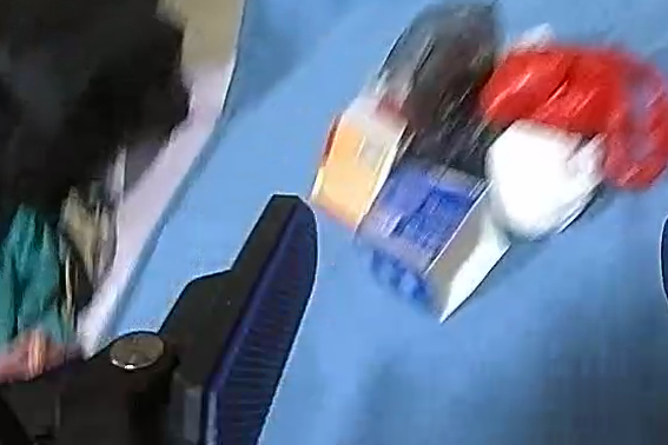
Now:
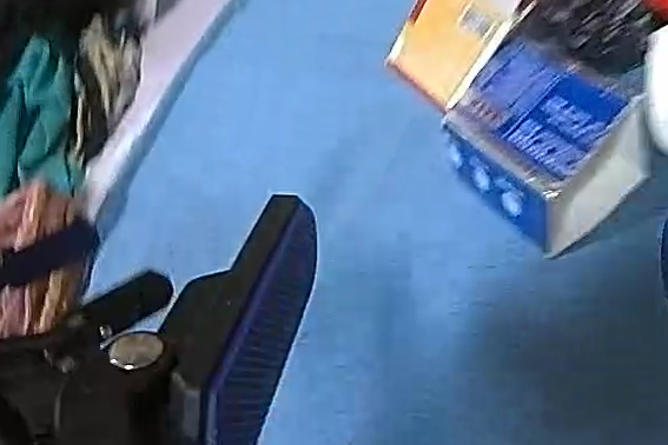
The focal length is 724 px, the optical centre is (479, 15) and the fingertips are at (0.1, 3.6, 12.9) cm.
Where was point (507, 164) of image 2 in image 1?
[403, 255]
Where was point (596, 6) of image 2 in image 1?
[458, 128]
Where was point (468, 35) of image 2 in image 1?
[367, 165]
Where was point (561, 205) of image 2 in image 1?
[445, 281]
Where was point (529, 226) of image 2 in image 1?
[423, 301]
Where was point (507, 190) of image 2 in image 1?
[404, 276]
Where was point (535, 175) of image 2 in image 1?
[423, 261]
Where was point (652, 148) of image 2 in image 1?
[501, 228]
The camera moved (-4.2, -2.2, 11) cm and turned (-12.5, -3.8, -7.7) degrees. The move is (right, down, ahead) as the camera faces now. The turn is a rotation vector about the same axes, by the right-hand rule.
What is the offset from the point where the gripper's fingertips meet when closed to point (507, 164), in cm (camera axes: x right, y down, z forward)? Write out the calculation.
Match in image 1: (403, 255)
Lens distortion: too large to triangulate
Estimated depth ~ 29.6 cm
Right of the camera = (x - centre x) * depth / focal length = (507 - 479) * 29.6 / 724 = 1.1 cm
Down from the camera = (y - centre y) * depth / focal length = (164 - 15) * 29.6 / 724 = 6.1 cm
From the fingertips = (right, down, depth) - fingertips = (1.1, 6.1, 29.6) - (0.1, 3.6, 12.9) = (1.0, 2.5, 16.7) cm
Between the fingers? no
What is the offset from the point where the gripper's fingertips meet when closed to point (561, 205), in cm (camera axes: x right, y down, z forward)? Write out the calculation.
Match in image 1: (445, 281)
Lens distortion: too large to triangulate
Estimated depth ~ 28.1 cm
Right of the camera ~ 3.3 cm
Down from the camera ~ 7.6 cm
From the fingertips = (right, down, depth) - fingertips = (3.3, 7.6, 28.1) - (0.1, 3.6, 12.9) = (3.2, 4.0, 15.2) cm
Between the fingers? no
